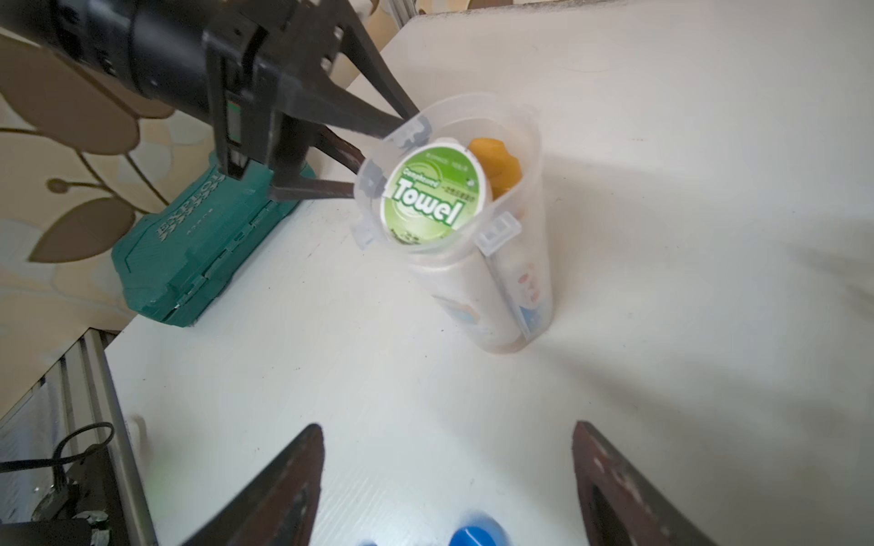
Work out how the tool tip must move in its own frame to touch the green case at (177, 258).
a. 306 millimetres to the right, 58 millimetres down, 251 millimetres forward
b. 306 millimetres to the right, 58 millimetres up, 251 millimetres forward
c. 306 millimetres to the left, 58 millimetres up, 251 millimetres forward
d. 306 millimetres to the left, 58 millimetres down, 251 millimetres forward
d
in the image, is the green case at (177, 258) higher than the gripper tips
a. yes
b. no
a
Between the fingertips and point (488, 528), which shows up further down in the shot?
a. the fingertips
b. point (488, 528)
b
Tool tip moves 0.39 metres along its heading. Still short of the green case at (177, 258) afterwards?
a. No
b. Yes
a
